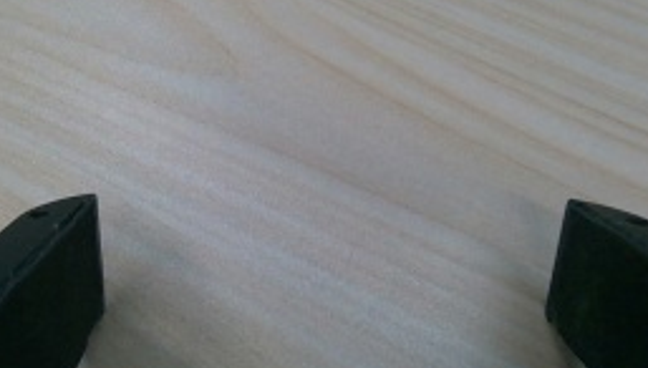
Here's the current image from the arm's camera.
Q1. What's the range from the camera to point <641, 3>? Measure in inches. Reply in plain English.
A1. In camera coordinates, point <641, 3> has a depth of 5.8 inches.

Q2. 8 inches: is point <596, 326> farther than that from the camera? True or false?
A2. False

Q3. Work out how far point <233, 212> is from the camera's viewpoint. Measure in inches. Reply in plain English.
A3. Judging by eye, point <233, 212> is 4.3 inches from the camera.

